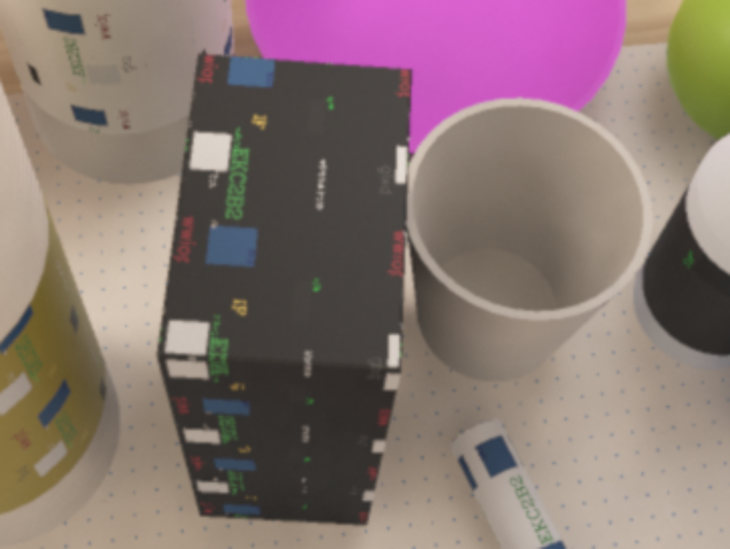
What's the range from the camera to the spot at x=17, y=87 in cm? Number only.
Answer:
53.3
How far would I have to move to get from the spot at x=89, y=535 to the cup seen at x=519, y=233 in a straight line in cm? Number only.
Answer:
20.0
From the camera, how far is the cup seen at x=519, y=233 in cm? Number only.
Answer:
49.2
